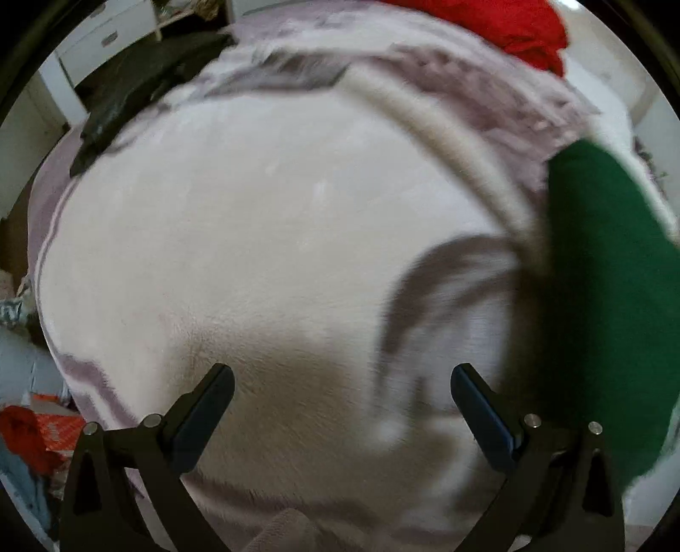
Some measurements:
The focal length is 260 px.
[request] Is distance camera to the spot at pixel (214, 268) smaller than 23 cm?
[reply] yes
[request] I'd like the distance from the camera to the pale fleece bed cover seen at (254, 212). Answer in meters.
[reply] 0.151
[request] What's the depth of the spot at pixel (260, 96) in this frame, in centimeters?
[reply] 19.4
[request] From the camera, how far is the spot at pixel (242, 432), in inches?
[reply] 4.5
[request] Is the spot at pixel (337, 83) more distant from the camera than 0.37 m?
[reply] no
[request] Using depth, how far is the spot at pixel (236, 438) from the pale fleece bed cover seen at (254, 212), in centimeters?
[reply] 13.3
